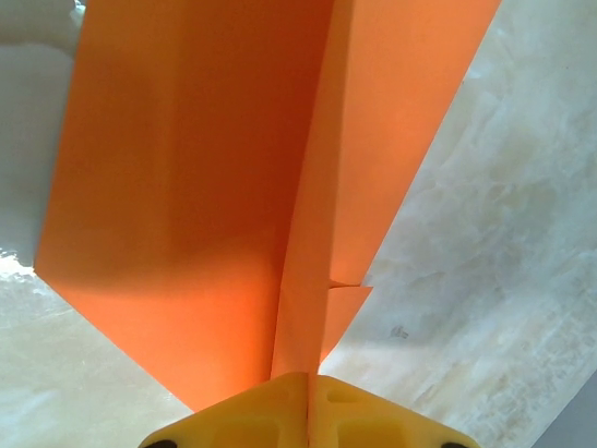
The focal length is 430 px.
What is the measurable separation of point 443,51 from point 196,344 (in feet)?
0.334

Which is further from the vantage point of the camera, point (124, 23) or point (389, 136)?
point (389, 136)

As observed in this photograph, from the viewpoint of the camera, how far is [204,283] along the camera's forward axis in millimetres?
107

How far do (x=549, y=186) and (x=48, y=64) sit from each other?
0.620ft

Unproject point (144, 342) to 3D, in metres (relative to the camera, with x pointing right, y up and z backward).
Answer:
(-0.038, -0.030, -0.106)

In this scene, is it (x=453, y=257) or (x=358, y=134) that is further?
(x=453, y=257)

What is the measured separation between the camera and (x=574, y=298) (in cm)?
28.8

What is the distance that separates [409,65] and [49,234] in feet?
0.297

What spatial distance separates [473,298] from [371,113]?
0.414 ft

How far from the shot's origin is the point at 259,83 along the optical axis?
0.090m

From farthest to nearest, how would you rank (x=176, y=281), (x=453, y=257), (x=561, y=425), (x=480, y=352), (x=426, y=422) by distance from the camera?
(x=561, y=425) > (x=480, y=352) > (x=453, y=257) > (x=176, y=281) > (x=426, y=422)

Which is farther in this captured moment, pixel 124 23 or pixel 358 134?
pixel 358 134

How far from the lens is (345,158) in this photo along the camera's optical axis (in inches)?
4.41

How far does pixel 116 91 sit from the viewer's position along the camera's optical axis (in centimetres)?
7.6

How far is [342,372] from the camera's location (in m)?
0.169

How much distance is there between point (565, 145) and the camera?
17.4cm

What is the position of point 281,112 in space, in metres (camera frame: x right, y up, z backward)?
(-0.004, 0.025, -0.096)

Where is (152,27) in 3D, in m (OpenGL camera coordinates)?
(-0.025, 0.034, -0.075)

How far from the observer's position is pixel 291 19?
8.7cm

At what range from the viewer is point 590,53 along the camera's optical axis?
151mm

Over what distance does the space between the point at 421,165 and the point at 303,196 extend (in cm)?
4.3

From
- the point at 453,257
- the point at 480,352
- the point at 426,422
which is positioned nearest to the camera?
the point at 426,422

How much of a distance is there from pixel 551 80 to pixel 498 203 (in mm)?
47
